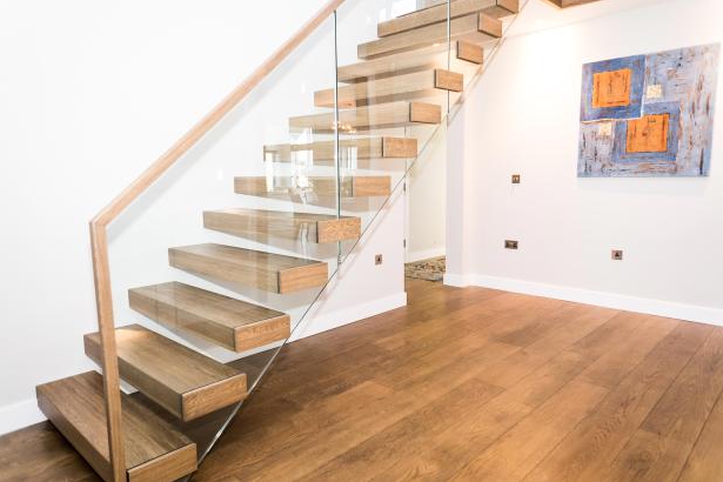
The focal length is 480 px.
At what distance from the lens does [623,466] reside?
2.02 m

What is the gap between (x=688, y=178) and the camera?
385 cm

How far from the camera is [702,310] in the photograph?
152 inches

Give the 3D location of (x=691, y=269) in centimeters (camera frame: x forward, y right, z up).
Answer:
(389, 267, -23)

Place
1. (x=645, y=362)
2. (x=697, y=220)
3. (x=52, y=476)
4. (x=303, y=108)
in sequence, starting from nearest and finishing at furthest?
(x=52, y=476) < (x=303, y=108) < (x=645, y=362) < (x=697, y=220)

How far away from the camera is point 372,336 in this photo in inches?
143

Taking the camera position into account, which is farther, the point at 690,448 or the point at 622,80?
the point at 622,80

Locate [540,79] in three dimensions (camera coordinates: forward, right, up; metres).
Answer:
(4.58, 1.70, 1.54)

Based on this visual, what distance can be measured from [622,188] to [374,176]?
8.49 feet

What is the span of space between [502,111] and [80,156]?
12.6 feet

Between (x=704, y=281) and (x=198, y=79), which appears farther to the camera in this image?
(x=704, y=281)

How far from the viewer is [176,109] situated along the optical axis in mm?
2797

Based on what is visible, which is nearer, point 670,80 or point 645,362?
point 645,362

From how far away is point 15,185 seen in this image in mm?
2303

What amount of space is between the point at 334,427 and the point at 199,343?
77 cm

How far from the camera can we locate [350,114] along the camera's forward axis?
270 centimetres

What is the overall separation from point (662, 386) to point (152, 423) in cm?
272

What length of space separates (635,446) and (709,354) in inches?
60.0

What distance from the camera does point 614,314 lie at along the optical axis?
162 inches

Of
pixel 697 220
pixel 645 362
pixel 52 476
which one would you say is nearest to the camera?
pixel 52 476

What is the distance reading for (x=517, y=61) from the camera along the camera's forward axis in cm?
471

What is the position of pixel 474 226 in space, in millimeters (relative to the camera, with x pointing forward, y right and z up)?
(5231, 1226, 160)

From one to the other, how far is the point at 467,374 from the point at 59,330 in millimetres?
2288
